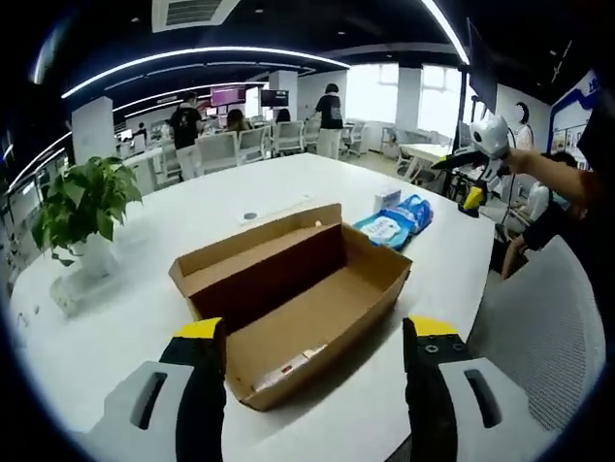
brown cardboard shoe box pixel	(x=298, y=299)
